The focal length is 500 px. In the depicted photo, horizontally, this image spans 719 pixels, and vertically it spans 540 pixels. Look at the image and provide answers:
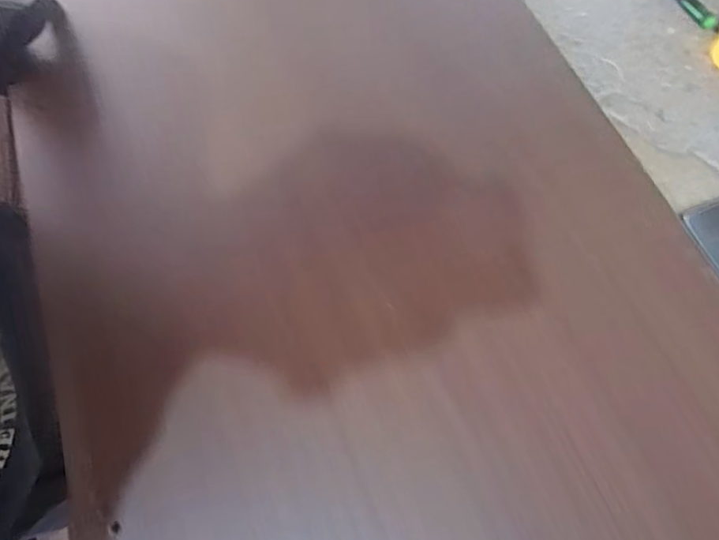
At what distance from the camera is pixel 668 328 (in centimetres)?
40.5

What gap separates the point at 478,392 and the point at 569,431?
0.254 ft

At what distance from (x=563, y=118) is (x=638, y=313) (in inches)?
8.19

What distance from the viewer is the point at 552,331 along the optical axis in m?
0.414

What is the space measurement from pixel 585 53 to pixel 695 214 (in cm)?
23.3

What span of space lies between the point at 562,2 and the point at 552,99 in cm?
18.7

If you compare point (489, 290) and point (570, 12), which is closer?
point (489, 290)

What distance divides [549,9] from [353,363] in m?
0.491

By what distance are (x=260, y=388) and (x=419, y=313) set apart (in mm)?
149

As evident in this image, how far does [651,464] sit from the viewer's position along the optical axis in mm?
370

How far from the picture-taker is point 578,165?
47.1cm

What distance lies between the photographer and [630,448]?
1.239ft

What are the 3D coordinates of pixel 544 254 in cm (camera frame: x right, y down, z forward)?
(16.7, -1.3, 43.9)

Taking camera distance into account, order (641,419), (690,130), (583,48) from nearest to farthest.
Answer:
(641,419) < (690,130) < (583,48)

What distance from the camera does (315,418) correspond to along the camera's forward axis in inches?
16.46

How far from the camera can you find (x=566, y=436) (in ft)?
1.283

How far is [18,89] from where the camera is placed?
0.557 meters

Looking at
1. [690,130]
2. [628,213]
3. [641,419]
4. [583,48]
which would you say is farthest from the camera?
[583,48]

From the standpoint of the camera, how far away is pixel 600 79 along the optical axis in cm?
54.2

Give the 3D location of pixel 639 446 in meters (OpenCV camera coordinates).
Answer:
(0.220, 0.139, 0.376)

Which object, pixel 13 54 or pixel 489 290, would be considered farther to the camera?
pixel 13 54

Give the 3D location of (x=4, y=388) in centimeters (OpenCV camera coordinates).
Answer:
(-25.3, 8.5, 36.8)
